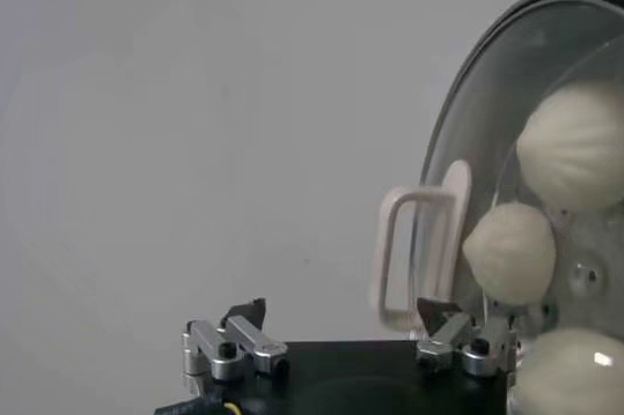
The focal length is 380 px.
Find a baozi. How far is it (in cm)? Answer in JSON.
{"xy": [589, 133], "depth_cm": 20.4}
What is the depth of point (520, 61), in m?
0.258
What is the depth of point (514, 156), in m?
0.305
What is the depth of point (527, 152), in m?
0.231
